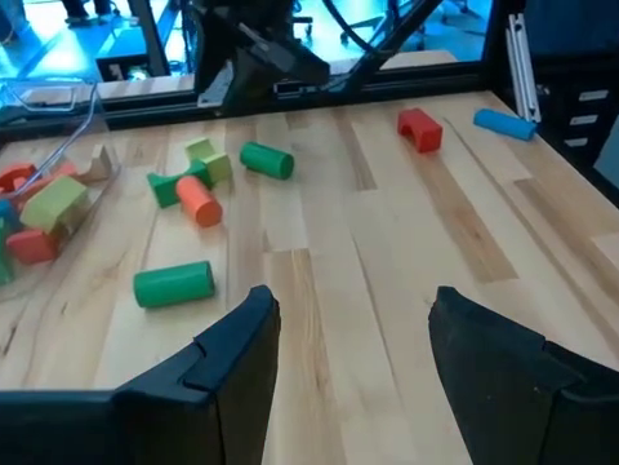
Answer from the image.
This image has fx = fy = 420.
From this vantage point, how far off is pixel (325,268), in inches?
15.0 in
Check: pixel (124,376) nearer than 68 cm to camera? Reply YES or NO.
YES
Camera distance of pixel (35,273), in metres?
0.397 m
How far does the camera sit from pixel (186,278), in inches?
13.7 in
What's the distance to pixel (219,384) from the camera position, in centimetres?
6.0 cm
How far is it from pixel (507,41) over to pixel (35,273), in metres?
0.643 m
